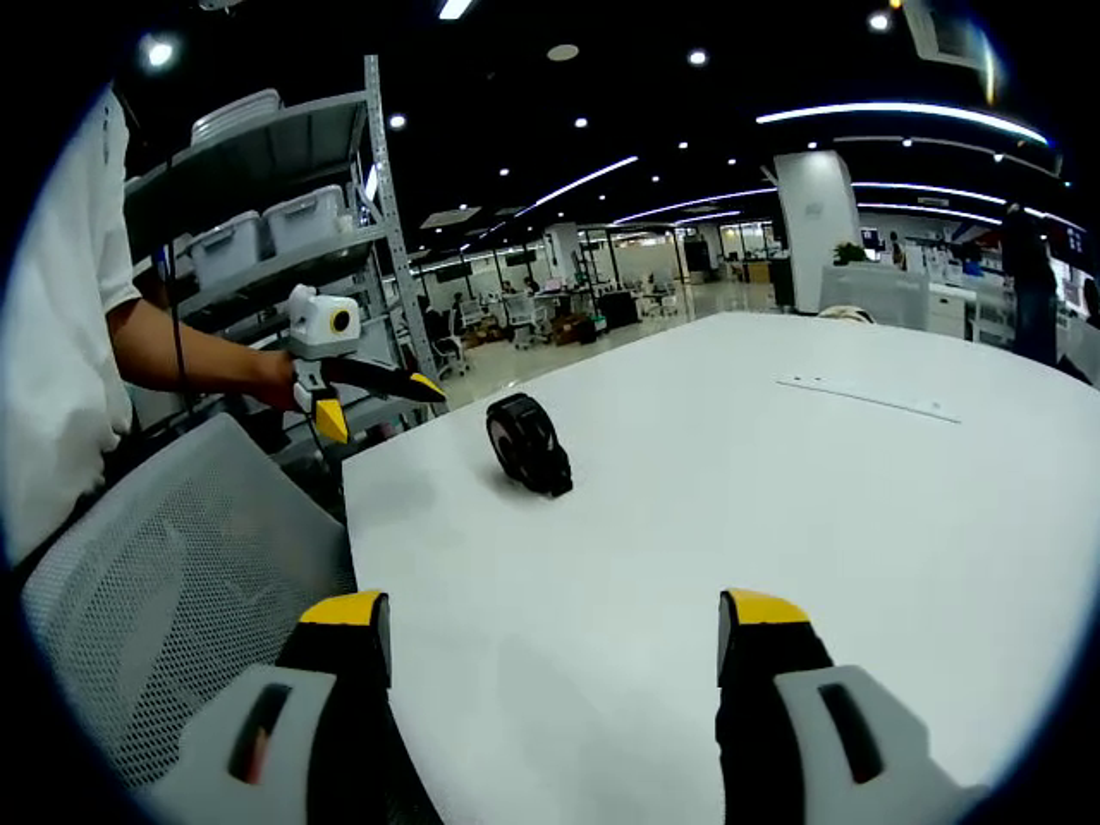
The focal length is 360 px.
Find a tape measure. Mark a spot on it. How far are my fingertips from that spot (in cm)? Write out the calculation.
Where the fingertips would meet: at (566, 591), depth ≈ 12.5 cm
Tape measure: at (528, 451), depth ≈ 33.2 cm
Ahead = object depth - fingertip depth = 33.2 - 12.5 = 20.7 cm
Right of the fingertips ≈ -2.9 cm
Down from the fingertips ≈ -3.8 cm
Straight-line distance = √(ahead² + right² + down²) = √(20.7² + (-2.9)² + (-3.8)²) = 21.2 cm
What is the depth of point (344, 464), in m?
0.53
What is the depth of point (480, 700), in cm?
15.5
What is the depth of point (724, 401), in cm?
44.5
